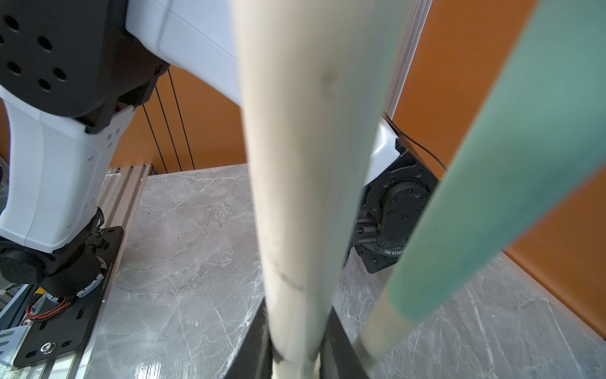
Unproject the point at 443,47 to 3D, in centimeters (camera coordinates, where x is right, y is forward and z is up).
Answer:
(36.4, 52.2, 31.7)

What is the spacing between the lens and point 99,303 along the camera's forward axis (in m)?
0.317

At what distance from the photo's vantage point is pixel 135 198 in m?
0.482

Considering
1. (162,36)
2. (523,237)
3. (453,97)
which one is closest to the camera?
(162,36)

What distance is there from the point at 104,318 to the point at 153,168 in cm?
38.1

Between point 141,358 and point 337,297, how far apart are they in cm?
27.9

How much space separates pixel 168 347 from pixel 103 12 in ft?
1.120

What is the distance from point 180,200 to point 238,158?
0.220 meters

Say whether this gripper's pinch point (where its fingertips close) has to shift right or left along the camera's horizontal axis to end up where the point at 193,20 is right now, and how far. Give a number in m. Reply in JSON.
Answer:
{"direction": "left", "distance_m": 0.061}

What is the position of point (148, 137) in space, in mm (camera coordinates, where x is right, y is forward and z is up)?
(-378, 544, 114)

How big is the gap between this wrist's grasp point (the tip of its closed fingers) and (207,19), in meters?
0.153

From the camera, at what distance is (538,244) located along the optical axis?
0.410 m

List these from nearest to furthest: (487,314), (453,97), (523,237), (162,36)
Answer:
(162,36)
(487,314)
(523,237)
(453,97)

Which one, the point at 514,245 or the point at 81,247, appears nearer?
the point at 81,247

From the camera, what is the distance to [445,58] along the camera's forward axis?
20.56 inches

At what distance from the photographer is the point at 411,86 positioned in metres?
0.625

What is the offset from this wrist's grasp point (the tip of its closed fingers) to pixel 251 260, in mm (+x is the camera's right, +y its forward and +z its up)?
(-82, 291, -77)

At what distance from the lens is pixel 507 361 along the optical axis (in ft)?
0.980

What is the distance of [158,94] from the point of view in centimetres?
49.7

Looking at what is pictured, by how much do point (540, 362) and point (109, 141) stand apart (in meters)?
0.597

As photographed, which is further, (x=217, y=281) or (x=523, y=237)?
(x=523, y=237)

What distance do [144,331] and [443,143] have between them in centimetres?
71.7

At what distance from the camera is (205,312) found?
12.49 inches

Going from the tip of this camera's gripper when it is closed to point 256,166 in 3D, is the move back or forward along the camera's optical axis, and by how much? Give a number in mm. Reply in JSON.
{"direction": "back", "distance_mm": 48}

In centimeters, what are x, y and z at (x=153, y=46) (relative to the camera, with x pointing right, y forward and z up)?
(-8.7, 12.9, 7.9)

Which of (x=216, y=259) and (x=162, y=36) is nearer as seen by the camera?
(x=162, y=36)

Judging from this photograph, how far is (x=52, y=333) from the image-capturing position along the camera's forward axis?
27.9 cm
